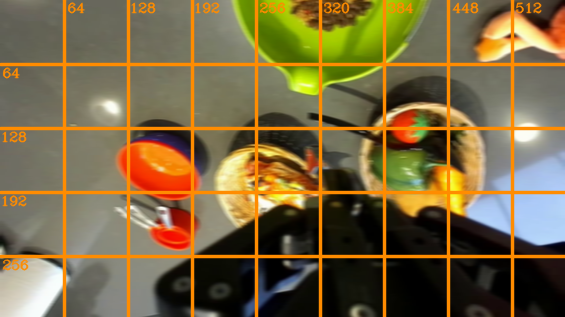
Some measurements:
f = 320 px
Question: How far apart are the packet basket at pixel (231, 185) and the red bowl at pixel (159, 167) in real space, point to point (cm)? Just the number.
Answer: 15.5

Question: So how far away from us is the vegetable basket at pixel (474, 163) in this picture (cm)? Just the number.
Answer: 43.8

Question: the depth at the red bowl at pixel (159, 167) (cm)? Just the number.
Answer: 59.3

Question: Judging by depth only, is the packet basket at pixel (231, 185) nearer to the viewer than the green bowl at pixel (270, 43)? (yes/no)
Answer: No.

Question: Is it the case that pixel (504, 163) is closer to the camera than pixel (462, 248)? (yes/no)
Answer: No.

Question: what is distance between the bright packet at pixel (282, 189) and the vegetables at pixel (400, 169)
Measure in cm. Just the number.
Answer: 17.2

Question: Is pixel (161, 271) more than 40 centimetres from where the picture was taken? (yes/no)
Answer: Yes.

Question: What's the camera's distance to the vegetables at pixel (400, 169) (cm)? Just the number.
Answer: 43.4

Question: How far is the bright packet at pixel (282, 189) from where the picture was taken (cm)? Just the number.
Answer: 49.5

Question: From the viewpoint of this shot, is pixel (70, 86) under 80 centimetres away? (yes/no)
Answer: Yes.

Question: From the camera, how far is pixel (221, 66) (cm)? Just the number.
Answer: 46.5

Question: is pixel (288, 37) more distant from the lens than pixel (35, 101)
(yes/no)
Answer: No.

